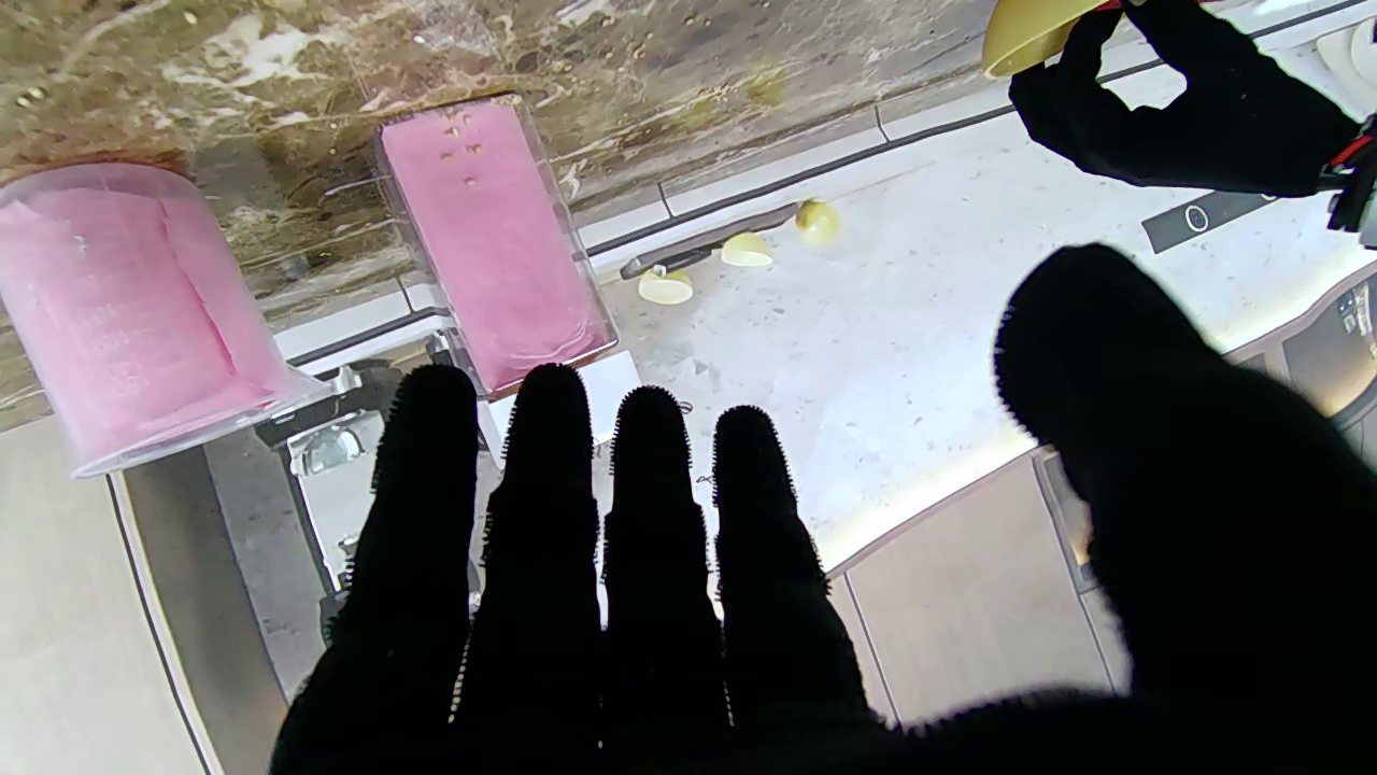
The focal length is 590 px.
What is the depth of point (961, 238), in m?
0.560
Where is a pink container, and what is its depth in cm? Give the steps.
Pixel: (497, 239)
Opposite edges: (426, 267), (567, 210)
Apparent size = √((567 - 426)² + (267 - 210)²) = 152 px
True size ≈ 5.6 cm
Depth = focal length · true size / apparent size = 590 · 5.6 / 152 = 21.7 cm
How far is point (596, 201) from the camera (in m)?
0.436
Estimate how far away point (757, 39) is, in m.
0.263
